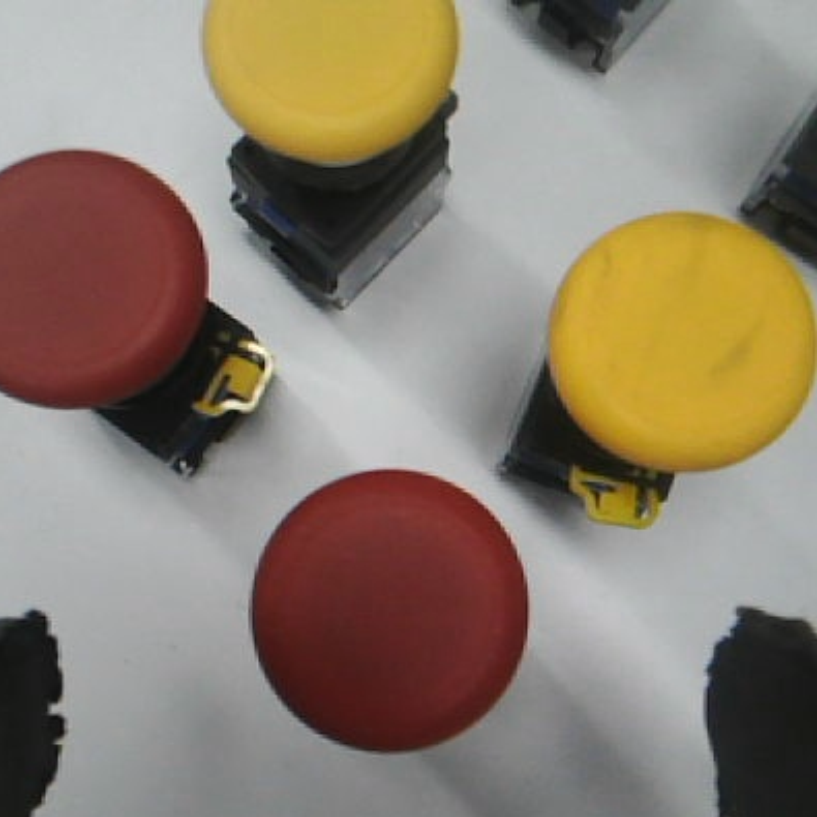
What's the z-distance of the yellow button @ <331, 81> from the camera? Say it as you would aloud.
Fifteen centimetres
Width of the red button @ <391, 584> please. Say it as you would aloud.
Four centimetres
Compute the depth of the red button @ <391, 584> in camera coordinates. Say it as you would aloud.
Fourteen centimetres
